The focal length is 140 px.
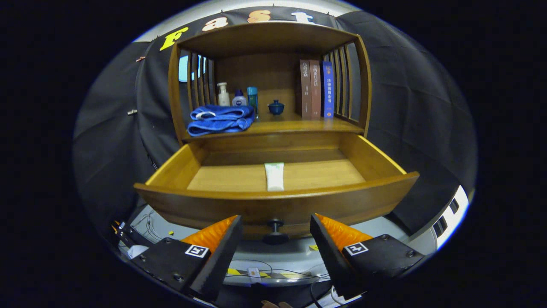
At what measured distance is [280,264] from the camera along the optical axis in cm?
22.3

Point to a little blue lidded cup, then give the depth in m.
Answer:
[276, 107], 0.513 m

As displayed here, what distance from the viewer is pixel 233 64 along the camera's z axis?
19.35 inches

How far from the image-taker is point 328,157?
444mm

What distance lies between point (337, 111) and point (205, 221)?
0.58 m

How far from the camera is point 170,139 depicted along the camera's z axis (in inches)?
38.19

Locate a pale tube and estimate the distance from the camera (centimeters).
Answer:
(274, 175), 36.7 centimeters

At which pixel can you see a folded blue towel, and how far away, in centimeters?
[219,116], 35.3 centimeters

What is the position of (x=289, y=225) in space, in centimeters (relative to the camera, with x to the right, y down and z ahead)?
(1.9, 11.3, 18.7)

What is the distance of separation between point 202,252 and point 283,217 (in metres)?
0.13

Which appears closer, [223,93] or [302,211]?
[302,211]

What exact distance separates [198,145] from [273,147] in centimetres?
25.8

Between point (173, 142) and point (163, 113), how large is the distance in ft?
1.07

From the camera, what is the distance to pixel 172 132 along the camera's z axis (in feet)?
3.09

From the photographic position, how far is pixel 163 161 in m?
1.04

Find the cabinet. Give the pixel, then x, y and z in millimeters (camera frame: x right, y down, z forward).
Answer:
(269, 128), at (-19, -97, 369)

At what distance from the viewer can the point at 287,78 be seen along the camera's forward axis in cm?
54.8

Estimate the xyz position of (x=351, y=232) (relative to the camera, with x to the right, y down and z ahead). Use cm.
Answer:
(6.1, 6.8, 8.8)

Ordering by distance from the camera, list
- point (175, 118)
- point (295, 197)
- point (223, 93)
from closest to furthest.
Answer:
point (295, 197)
point (175, 118)
point (223, 93)

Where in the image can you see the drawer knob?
[274, 231]

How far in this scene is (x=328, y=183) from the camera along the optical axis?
335 millimetres

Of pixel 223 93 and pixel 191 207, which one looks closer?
pixel 191 207
